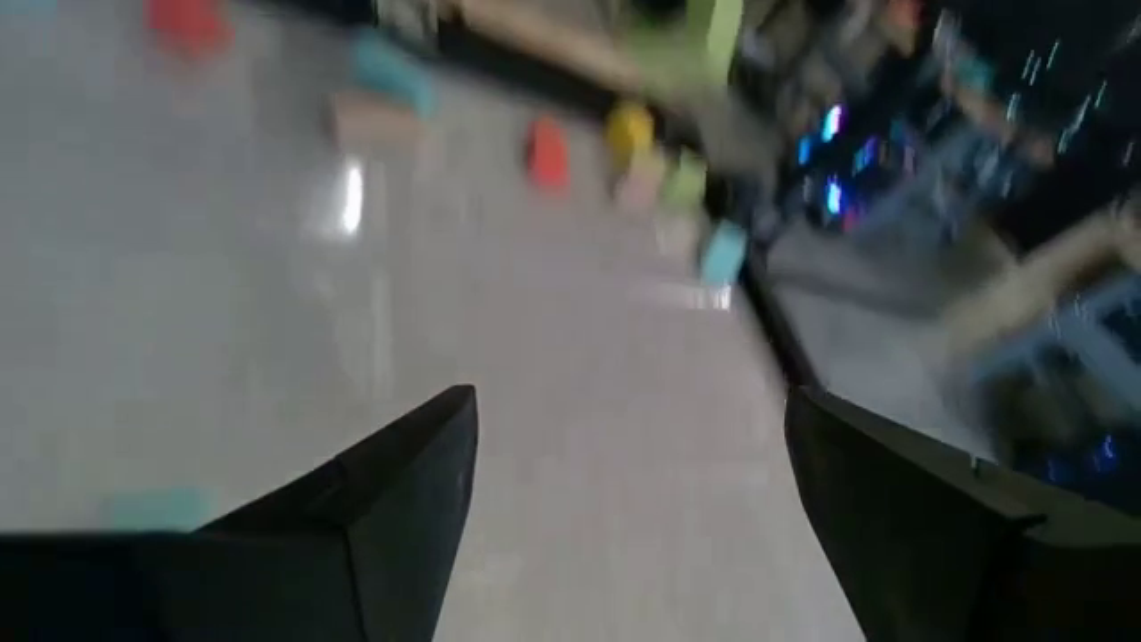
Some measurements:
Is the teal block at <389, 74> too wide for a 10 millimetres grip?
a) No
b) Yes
b
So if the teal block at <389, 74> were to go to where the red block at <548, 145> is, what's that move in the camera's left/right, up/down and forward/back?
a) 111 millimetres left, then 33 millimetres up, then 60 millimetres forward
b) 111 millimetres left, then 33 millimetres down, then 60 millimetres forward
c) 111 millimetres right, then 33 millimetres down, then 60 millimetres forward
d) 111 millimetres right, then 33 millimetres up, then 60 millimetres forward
c
